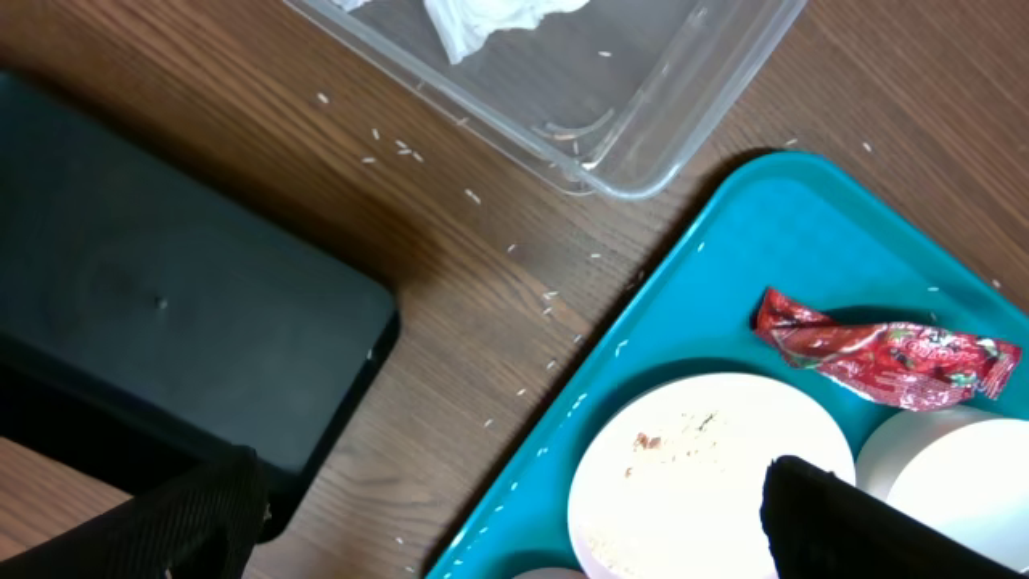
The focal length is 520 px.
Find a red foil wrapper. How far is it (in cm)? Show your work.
Location: (912, 367)
Edge pixels: (874, 400), (892, 321)
Span in the image = √((892 − 874)² + (400 − 321)²) = 81 px
Real span ≈ 4.9 cm
Distance = focal length × real span ÷ span in the image = 520 × 4.9 ÷ 81 = 31.5 cm
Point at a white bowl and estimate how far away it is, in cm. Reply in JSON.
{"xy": [666, 496], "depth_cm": 34.7}
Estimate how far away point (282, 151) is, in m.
0.296
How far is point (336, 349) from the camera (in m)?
0.322
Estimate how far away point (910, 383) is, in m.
0.305
